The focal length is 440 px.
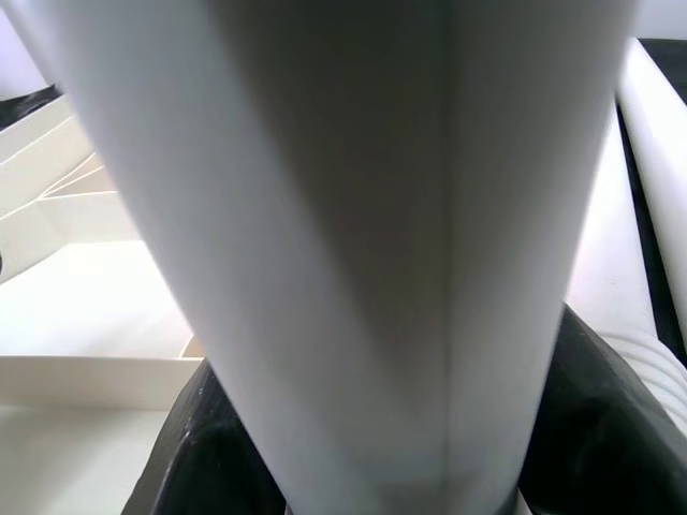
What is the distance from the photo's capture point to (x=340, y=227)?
1.85 inches

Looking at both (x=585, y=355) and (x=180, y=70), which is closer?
(x=180, y=70)

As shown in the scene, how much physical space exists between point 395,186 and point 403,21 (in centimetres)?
1.5

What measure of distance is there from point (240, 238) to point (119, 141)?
0.02 meters

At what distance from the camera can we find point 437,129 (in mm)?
42

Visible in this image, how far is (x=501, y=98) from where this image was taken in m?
0.04

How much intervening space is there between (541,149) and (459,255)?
0.56 inches

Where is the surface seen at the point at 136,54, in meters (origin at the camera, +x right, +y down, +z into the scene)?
(-0.020, -0.019, 0.043)

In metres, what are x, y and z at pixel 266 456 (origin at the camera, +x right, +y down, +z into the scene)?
(-0.011, 0.029, 0.061)

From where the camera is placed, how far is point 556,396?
6.0 cm

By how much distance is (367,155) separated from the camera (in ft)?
0.14

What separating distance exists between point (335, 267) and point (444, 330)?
0.054 feet

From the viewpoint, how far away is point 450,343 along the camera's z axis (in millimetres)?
55

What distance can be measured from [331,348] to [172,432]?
0.03 m

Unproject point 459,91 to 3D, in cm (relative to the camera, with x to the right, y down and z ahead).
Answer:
(1.1, -1.5, 4.1)

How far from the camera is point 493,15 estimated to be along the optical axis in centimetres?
3.8

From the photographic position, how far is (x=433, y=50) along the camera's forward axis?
0.04m

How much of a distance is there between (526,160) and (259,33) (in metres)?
0.03

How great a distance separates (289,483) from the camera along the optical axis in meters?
0.06
